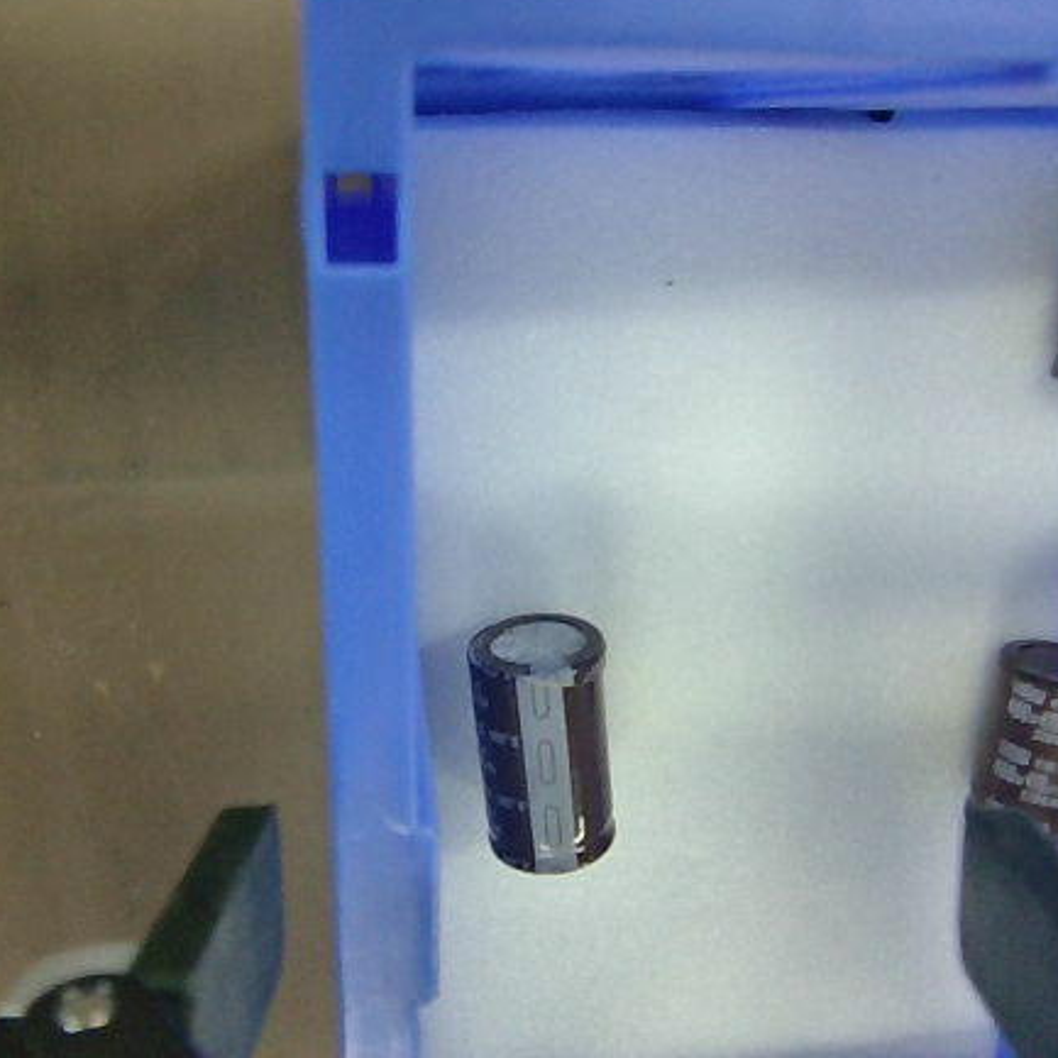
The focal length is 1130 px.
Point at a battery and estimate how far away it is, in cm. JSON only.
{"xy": [536, 665], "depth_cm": 25.0}
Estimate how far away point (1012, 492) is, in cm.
28.2
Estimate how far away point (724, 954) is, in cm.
31.4
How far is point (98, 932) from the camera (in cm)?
28.9
